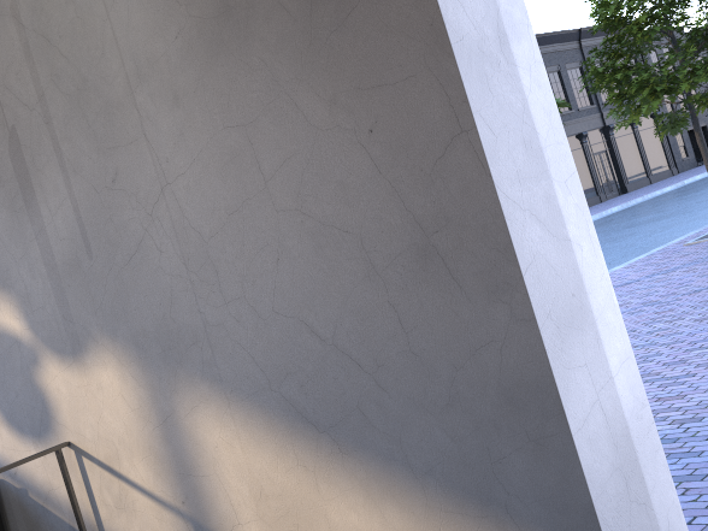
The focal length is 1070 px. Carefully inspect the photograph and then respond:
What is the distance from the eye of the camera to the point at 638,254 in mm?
22544

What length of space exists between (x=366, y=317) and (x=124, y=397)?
5.54 ft

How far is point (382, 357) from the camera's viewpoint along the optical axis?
12.9ft

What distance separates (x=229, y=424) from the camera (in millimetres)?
4612

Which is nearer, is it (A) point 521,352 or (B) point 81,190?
(A) point 521,352

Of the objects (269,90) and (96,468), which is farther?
(96,468)

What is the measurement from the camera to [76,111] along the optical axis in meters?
4.84

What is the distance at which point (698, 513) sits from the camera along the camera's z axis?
20.1ft

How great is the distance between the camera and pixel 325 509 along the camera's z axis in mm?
4328

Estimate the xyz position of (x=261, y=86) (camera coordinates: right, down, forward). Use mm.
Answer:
(-349, -680, 4030)

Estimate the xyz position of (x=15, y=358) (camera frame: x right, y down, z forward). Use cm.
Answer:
(-185, 51, 571)

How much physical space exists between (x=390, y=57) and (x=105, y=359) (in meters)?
2.33

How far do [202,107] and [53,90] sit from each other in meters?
1.05

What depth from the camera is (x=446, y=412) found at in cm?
381

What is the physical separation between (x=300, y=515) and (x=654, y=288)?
40.3 feet

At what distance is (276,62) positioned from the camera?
13.0 feet

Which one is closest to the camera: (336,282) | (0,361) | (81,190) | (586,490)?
(586,490)

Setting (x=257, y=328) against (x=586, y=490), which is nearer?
(x=586, y=490)

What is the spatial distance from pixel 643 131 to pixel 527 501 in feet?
171

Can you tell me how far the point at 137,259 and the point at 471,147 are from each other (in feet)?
6.25

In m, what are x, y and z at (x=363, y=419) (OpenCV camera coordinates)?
(0.03, 0.59, 4.08)

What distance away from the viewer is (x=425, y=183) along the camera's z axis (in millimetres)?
3638

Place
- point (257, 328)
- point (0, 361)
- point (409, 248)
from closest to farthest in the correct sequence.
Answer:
point (409, 248), point (257, 328), point (0, 361)
